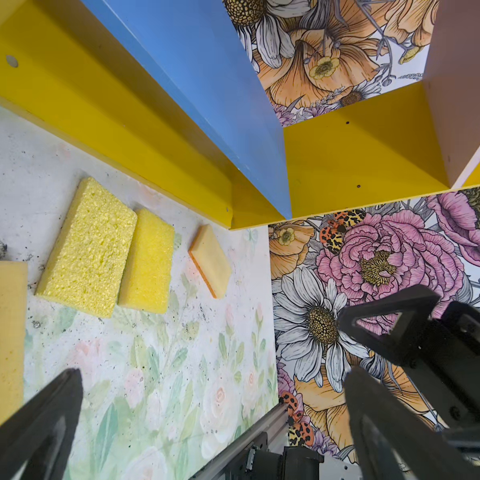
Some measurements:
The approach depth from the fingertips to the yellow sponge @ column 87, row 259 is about 17 centimeters.
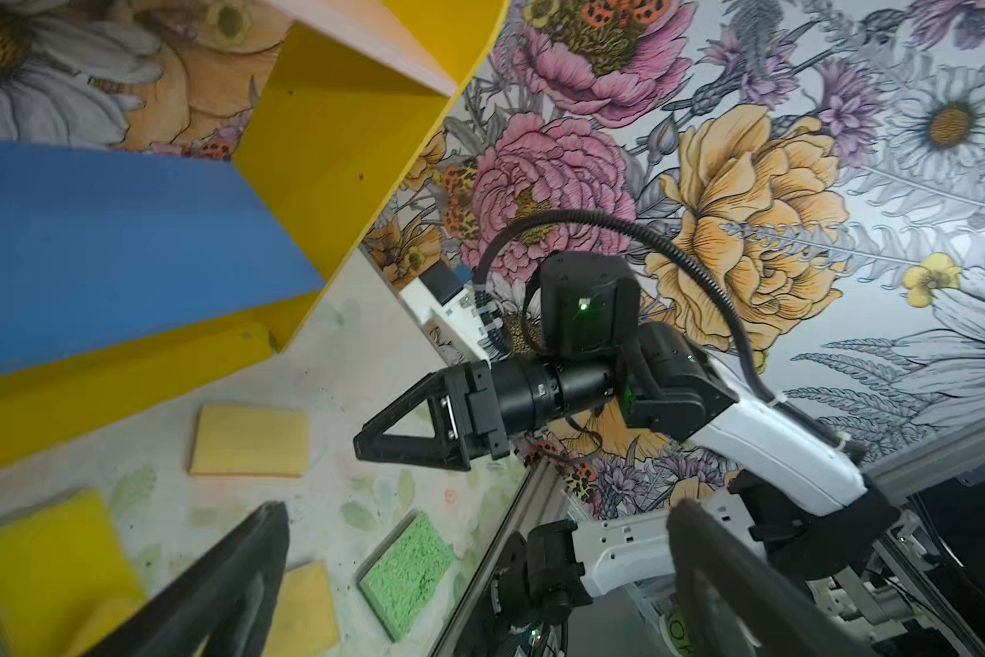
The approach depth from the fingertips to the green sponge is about 21 centimeters.
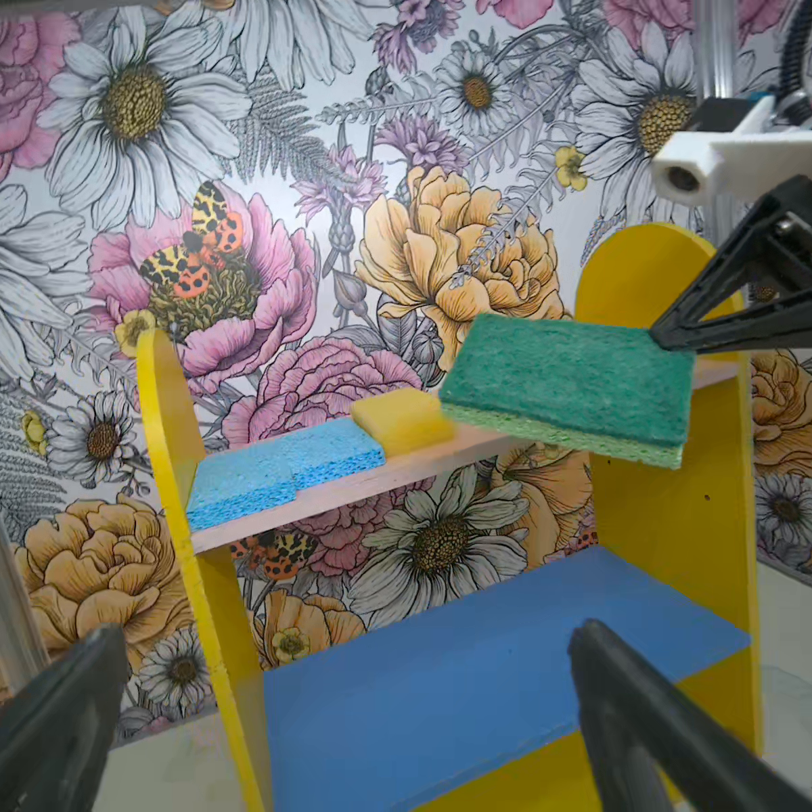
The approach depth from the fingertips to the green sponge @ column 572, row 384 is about 15 centimeters.
